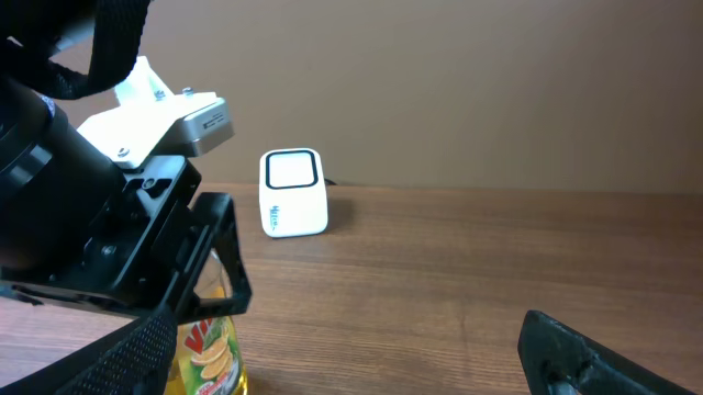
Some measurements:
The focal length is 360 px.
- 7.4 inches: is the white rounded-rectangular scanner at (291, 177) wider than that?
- nope
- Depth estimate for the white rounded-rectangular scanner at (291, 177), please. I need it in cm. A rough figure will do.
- 50 centimetres
